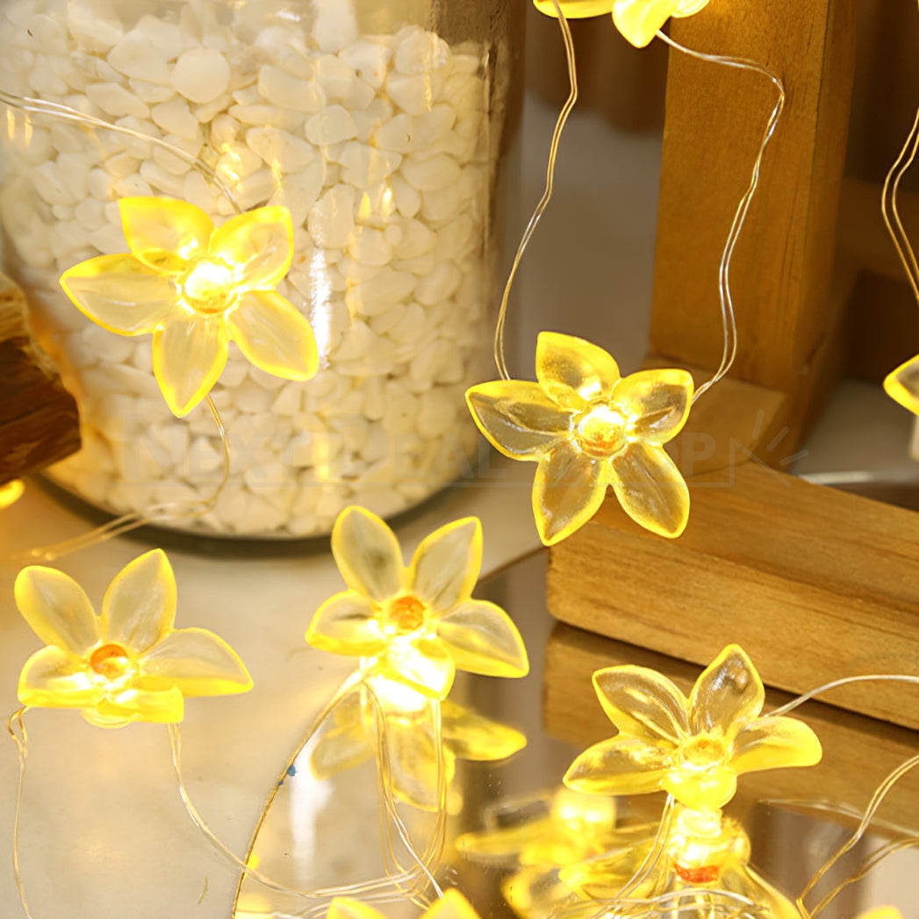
What is the length of the flower-shaped led light at pixel (689, 734) at its widest or tallest, whichever is longer?
Approximately 3.6 centimetres.

What's the camera depth reading for the flower-shaped led light at pixel (689, 734)?
About 31.7 centimetres.

